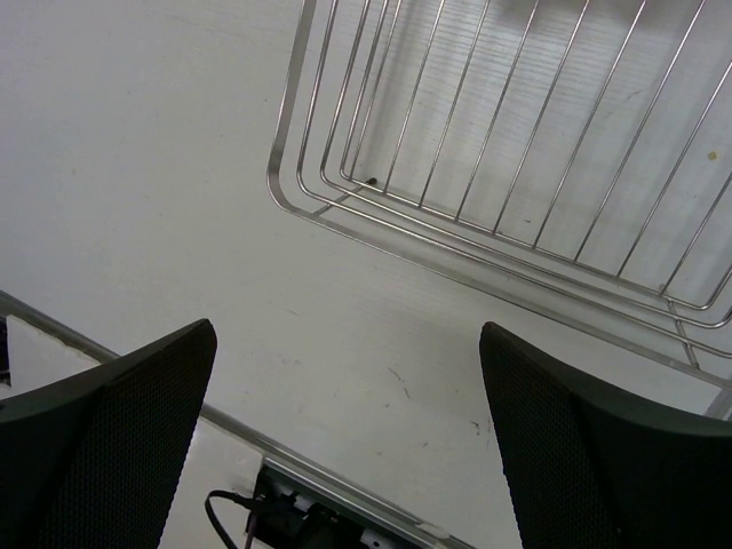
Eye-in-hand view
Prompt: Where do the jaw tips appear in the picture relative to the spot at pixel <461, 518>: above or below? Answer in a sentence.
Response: In the picture, the jaw tips are above the spot at pixel <461, 518>.

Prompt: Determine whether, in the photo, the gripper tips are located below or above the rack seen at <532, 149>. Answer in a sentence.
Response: In the photo, the gripper tips are below the rack seen at <532, 149>.

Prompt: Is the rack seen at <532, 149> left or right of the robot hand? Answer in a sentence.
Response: The lateral correction needed for the rack seen at <532, 149> is to the right.

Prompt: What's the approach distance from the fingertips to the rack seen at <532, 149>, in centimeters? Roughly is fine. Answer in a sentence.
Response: Depth-wise, along the approach, the rack seen at <532, 149> lies in front of the fingers by 20 cm.

